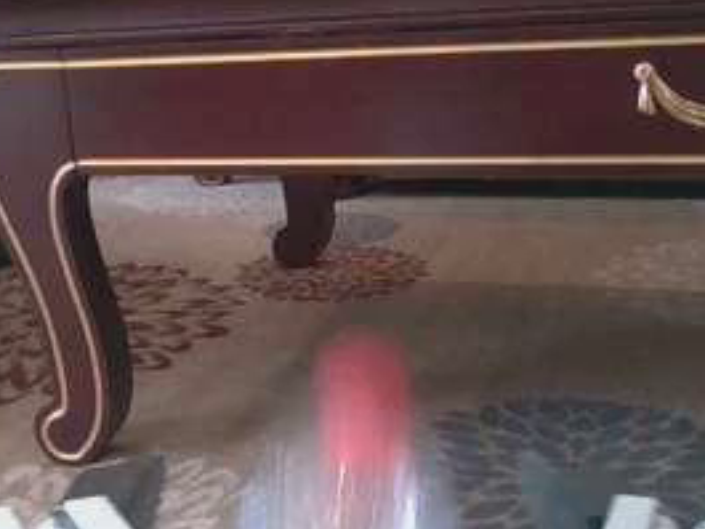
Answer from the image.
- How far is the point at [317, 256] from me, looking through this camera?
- The camera is 170.8 cm from the point at [317, 256].
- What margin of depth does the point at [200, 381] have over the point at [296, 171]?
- 34.6 cm.
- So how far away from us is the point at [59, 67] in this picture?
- Somewhere near 92.7 cm.
